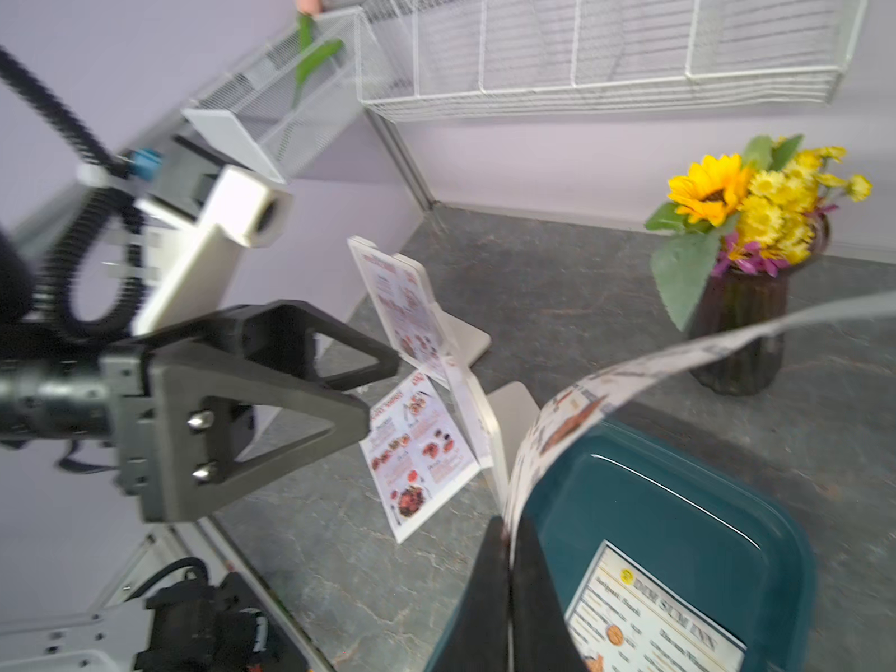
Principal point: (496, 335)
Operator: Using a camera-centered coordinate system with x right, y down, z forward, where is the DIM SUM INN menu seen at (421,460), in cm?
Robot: [-12.1, 18.1, 54.7]
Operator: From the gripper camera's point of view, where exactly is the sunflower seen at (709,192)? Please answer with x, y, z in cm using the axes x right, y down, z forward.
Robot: [18.4, -11.3, 33.9]
